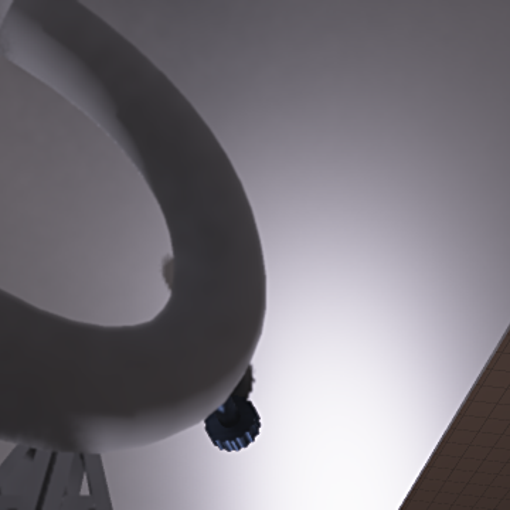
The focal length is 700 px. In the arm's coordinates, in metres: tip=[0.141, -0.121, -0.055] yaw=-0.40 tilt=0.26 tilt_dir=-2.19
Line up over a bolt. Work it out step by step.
Bolt: pixel (233, 424)
Spot straight below the gripper: (103, 291)
Gap right in the picture ≈ 0.026 m
Gap up in the picture ≈ -0.030 m
Picture right, in the arm's axes = (cos(yaw), sin(yaw)) = (cos(-0.40), sin(-0.40)) = (0.921, -0.389)
Picture up, in the arm's axes = (-sin(yaw), cos(yaw)) = (0.389, 0.921)
Move = gap right · picture right + gap up · picture up = 0.026 · (0.921, -0.389) + (-0.030) · (0.389, 0.921) = (0.012, -0.038) m
Target = tip + move = (0.141, -0.121) + (0.012, -0.038) = (0.153, -0.159) m
Length of the move = √(0.012² + (-0.038)²) = 0.040 m
Already lined up (within 0.02 m)? 0.040 ≥ 0.02, so no
